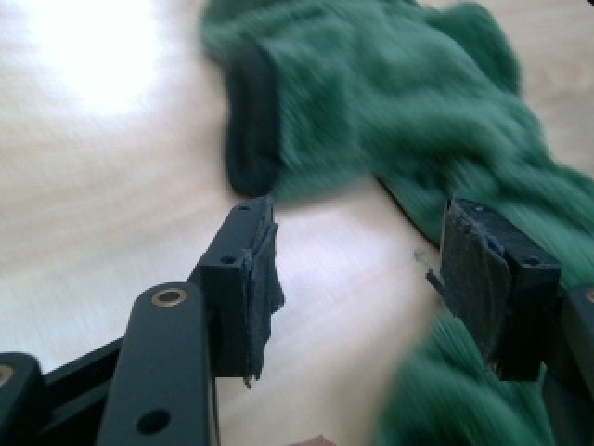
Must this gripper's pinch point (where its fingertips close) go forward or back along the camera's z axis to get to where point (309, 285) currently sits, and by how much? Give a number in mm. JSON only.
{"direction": "forward", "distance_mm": 26}

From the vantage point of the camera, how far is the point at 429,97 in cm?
16.2

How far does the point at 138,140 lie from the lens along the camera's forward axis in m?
0.150

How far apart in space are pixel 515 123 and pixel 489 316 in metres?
0.116

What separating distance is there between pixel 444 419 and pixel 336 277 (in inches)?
2.16

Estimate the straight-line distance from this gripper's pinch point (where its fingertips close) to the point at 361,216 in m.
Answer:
0.050

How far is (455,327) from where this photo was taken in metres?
0.116

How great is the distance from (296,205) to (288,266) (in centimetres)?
2.7

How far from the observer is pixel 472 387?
0.331ft

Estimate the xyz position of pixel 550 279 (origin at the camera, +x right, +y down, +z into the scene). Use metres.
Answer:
(0.044, 0.010, 0.067)

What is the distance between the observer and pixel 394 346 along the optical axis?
13.3cm

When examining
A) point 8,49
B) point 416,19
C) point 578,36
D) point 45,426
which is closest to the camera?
point 45,426

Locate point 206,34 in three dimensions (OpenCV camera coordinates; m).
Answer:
(-0.041, -0.086, 0.185)

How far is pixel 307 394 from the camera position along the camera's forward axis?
0.117 meters

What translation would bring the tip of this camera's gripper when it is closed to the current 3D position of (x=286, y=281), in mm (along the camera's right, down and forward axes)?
(-19, 17, 24)

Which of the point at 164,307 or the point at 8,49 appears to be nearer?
the point at 164,307

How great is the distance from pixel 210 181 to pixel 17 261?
62mm

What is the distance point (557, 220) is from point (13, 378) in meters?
0.161

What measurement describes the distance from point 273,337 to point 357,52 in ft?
0.371

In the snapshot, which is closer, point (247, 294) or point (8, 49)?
point (247, 294)

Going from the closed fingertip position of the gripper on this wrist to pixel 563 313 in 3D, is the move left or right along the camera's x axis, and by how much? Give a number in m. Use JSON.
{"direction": "right", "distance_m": 0.029}

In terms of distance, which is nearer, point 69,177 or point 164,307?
point 164,307

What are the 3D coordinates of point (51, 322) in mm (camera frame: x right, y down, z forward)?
(-65, 26, 110)

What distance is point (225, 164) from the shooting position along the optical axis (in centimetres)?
15.0

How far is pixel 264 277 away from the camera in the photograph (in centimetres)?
8.7

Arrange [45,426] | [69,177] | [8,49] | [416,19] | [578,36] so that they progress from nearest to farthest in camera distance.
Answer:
[45,426], [69,177], [8,49], [416,19], [578,36]

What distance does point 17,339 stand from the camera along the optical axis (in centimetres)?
10.6
